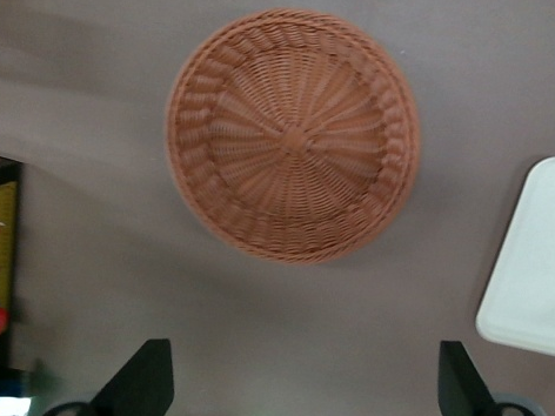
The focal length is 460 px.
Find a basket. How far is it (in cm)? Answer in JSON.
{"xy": [294, 142], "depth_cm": 56.3}
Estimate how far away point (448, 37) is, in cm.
53.4
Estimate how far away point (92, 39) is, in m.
0.554
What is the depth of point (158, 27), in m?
0.546
